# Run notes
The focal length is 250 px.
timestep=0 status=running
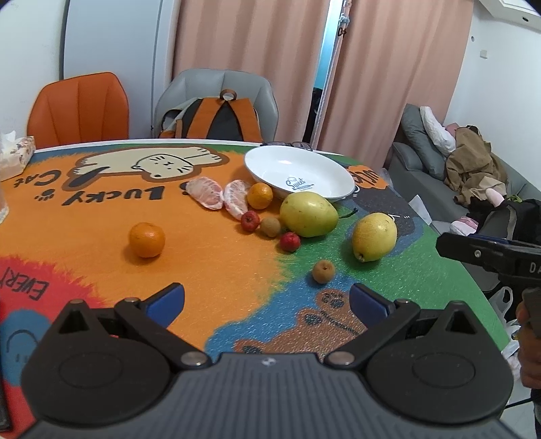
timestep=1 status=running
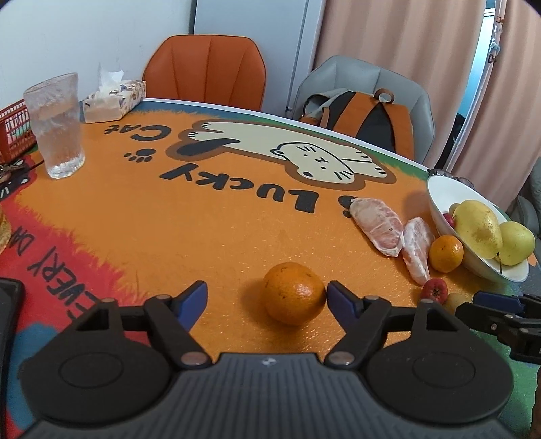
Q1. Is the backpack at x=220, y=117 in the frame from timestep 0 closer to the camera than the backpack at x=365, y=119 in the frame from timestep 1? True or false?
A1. False.

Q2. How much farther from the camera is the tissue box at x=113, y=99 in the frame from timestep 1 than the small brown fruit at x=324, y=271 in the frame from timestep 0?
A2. 7.8 cm.

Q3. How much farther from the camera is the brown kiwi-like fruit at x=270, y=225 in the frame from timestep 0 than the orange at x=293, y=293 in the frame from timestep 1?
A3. 18.1 cm.

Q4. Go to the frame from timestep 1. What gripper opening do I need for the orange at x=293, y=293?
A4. 4.2 cm.

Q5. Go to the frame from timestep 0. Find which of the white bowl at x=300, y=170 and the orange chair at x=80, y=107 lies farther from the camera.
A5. The orange chair.

